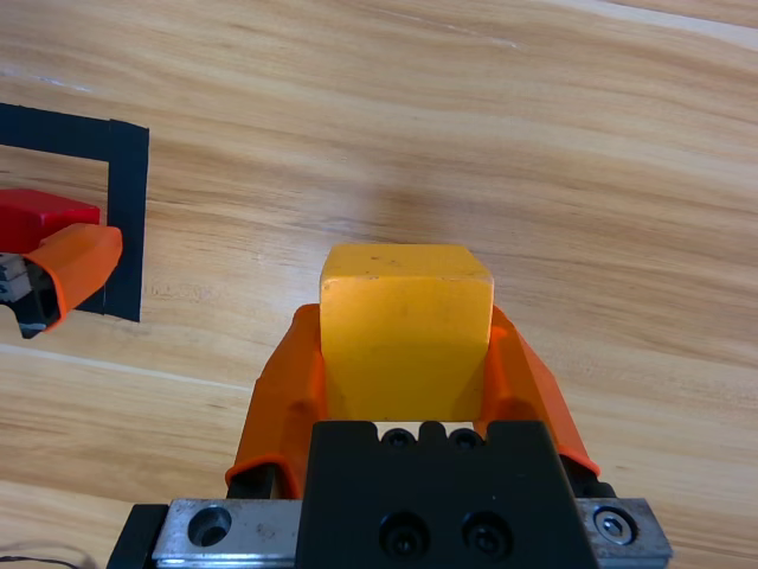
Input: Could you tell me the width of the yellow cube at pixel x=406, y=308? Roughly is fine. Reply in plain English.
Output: 4cm wide.
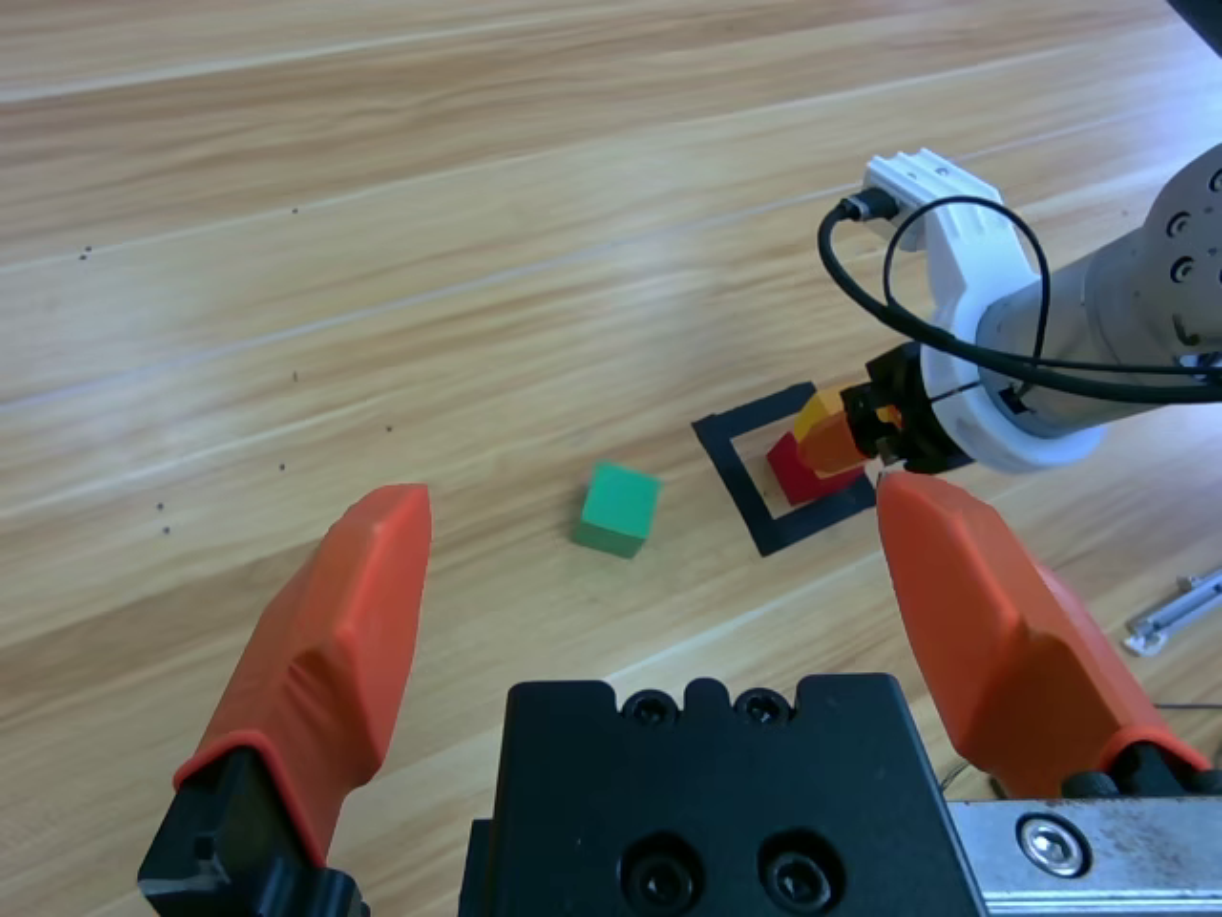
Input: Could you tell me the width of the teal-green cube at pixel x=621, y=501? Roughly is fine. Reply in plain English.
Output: 4cm wide.
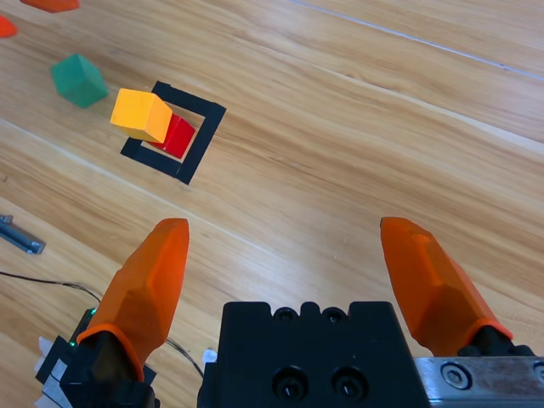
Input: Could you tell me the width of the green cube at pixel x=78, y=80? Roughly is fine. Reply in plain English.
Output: 6cm wide.
